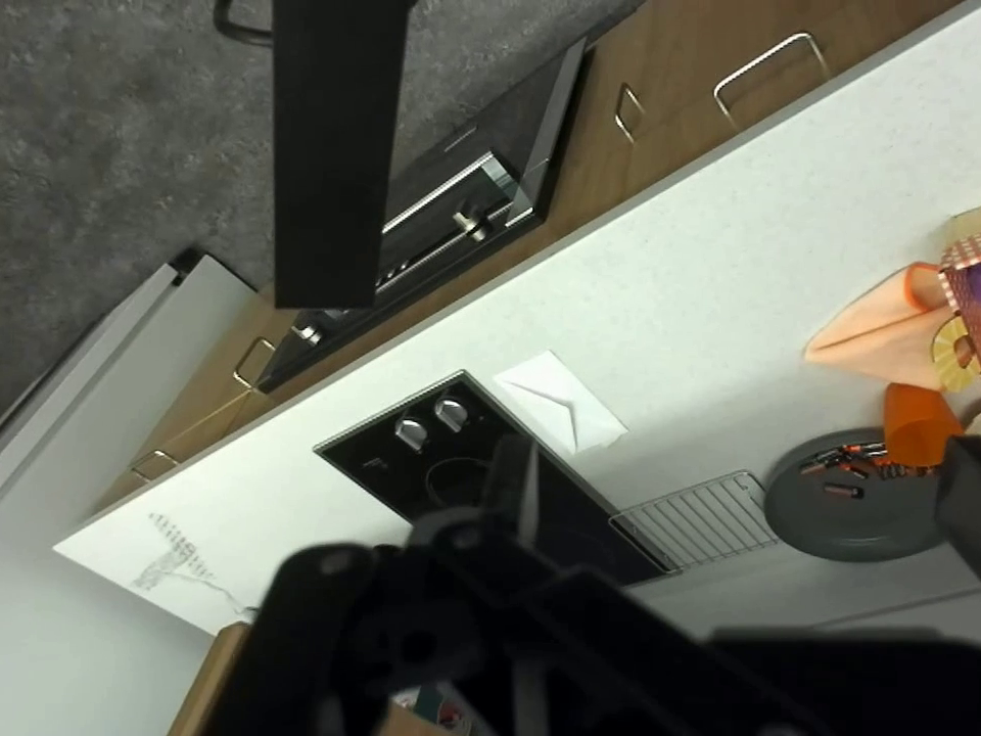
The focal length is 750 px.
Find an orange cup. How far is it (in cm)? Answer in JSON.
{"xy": [920, 419], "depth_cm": 76.5}
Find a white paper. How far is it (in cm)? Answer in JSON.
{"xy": [555, 394], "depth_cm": 91.2}
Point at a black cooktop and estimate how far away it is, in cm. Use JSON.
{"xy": [586, 527], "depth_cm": 106.2}
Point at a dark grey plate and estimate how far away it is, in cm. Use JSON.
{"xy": [839, 527], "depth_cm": 96.9}
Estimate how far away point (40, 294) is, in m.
2.20
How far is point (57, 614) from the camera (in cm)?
136.1
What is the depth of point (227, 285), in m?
2.01
